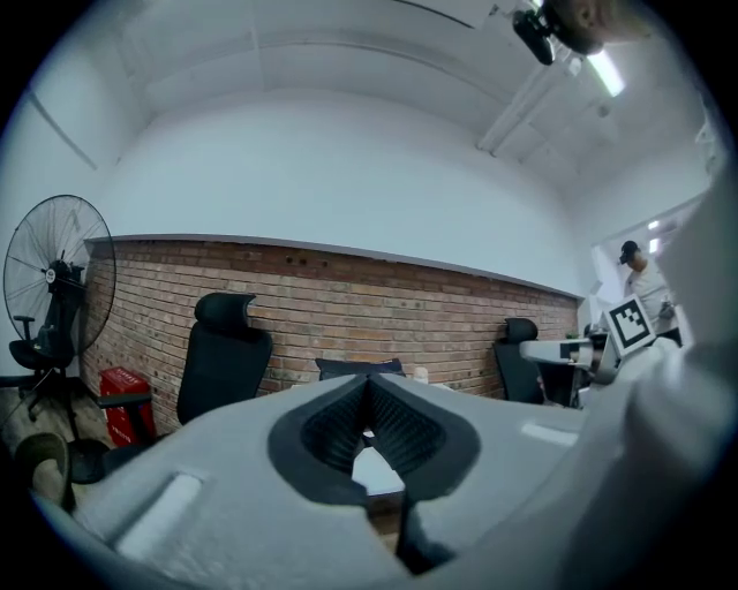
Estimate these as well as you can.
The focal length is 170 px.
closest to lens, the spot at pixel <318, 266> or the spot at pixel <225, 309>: spot at pixel <225, 309>
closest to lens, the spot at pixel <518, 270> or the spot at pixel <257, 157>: spot at pixel <257, 157>
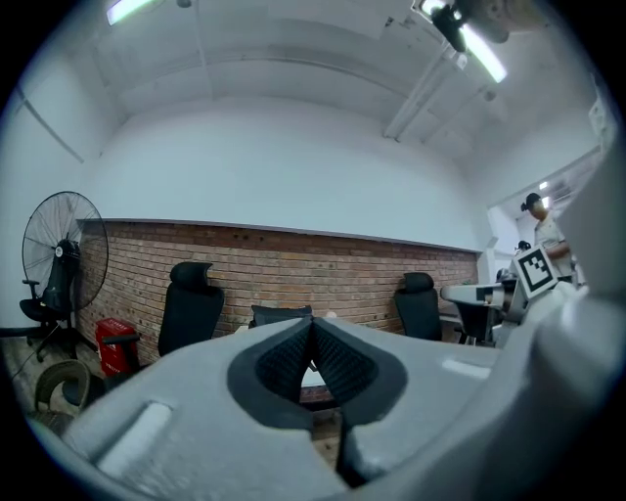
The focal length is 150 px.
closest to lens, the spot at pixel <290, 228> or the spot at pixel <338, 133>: spot at pixel <290, 228>
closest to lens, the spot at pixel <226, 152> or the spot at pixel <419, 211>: spot at pixel <226, 152>
